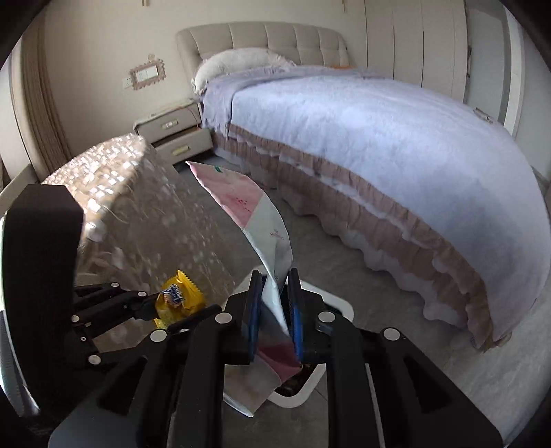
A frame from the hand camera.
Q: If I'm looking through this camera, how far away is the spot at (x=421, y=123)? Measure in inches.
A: 16.3 inches.
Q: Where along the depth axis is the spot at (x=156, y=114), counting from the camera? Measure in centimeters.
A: The spot at (x=156, y=114) sits about 112.0 centimeters away.
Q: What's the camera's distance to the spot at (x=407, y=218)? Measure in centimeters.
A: 44.2 centimeters, roughly.
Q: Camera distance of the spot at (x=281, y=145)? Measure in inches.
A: It's 30.0 inches away.
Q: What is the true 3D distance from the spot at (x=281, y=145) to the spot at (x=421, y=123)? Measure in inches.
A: That's roughly 19.9 inches.
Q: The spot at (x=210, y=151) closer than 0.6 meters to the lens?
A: No
